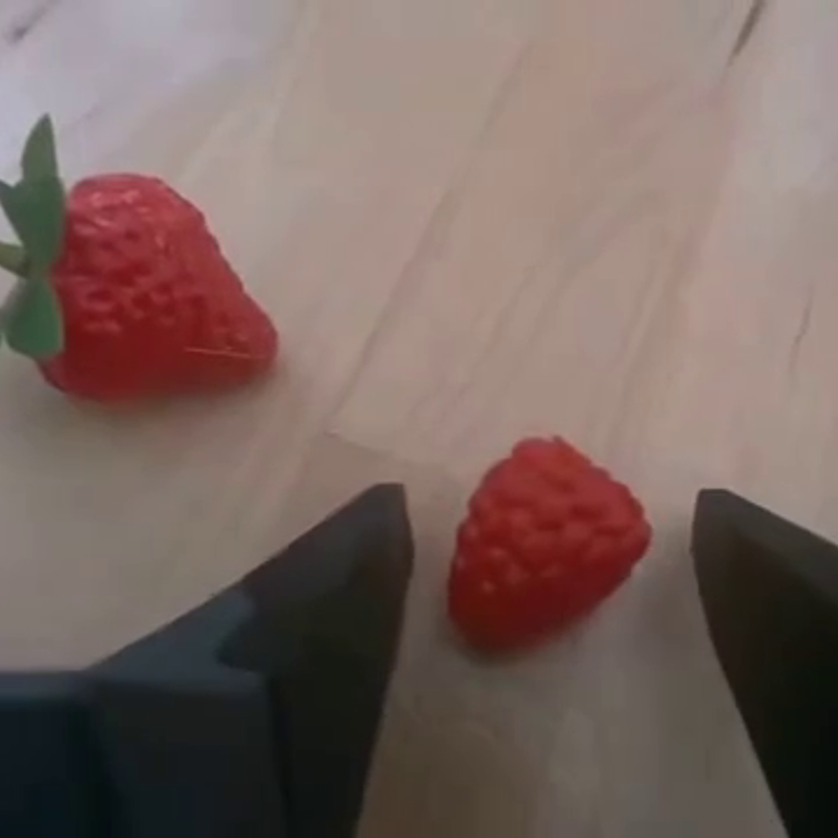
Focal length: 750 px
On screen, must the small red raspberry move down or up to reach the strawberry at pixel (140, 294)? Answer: Up.
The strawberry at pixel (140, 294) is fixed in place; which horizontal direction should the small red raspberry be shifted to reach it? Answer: Left.
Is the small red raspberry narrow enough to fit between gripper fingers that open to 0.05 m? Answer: Yes.
